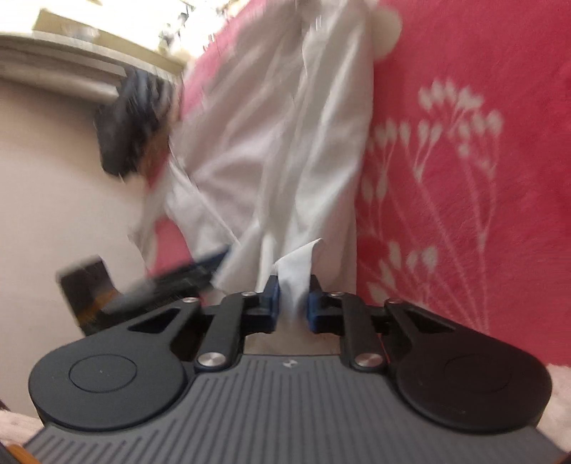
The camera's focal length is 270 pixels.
[request] Out of the spot at pixel (437, 233) and the spot at pixel (188, 326), which one is the farther away?
[reply] spot at pixel (437, 233)
[request] Is the camera more than 10cm away from the spot at pixel (362, 253)? (yes/no)
[reply] yes
[request] Given the spot at pixel (446, 130) and the spot at pixel (490, 260), return the one closer to the camera.
[reply] spot at pixel (490, 260)
[request] Which is closer to where the photo was taken from, the spot at pixel (377, 186) or the spot at pixel (469, 137)?
[reply] spot at pixel (469, 137)
